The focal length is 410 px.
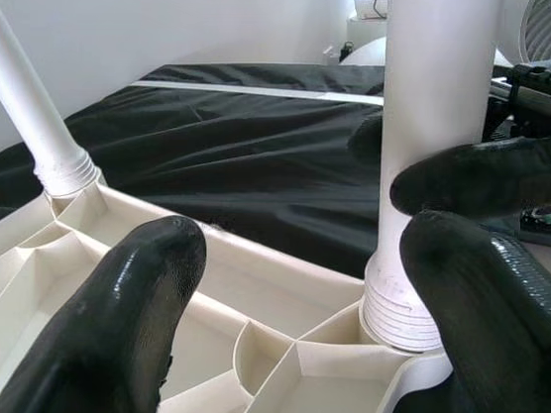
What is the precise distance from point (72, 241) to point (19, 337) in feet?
0.257

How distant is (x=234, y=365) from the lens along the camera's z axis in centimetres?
20.4

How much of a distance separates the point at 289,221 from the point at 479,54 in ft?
0.657

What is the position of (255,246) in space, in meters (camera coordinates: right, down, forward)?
(-0.014, 0.027, 0.275)

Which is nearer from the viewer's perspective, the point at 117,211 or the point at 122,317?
the point at 122,317

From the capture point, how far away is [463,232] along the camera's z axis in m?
0.082

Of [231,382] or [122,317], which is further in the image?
[231,382]

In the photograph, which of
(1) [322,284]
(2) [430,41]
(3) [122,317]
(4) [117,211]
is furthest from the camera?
(4) [117,211]

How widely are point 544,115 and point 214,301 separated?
0.197 meters

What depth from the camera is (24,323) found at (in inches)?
10.06

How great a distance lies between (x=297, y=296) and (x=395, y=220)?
4.00 inches

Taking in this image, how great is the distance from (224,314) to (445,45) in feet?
0.579

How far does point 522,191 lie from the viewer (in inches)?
5.99

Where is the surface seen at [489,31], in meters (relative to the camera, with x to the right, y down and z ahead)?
(0.073, -0.060, 0.140)

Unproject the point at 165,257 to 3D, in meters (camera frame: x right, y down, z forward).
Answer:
(-0.022, 0.010, 0.079)

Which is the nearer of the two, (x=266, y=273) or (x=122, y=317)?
(x=122, y=317)

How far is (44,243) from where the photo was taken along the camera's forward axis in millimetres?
312

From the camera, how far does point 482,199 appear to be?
148 mm

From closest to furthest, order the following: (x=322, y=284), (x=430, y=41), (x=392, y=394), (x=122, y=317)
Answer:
(x=122, y=317), (x=430, y=41), (x=392, y=394), (x=322, y=284)

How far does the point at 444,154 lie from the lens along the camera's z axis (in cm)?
15.3

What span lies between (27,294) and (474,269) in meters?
0.287

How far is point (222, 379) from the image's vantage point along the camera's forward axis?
0.651ft

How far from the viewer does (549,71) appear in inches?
7.56
